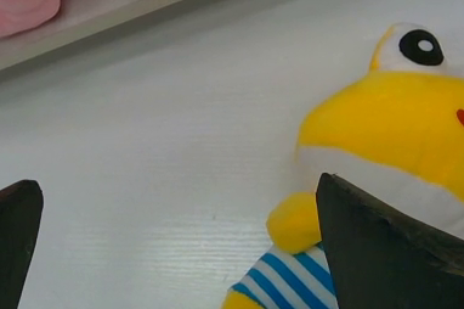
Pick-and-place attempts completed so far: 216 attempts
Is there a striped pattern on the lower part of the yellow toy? Yes, there is
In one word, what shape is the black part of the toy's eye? Round
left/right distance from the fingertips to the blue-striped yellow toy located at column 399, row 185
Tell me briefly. Maybe 9.5 cm right.
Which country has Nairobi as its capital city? Nairobi is the capital city of Kenya.
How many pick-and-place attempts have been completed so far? So far, 216 attempts have been completed.
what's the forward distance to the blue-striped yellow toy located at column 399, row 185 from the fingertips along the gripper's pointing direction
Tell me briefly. 3.4 cm.
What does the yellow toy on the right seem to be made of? Soft plush fabric
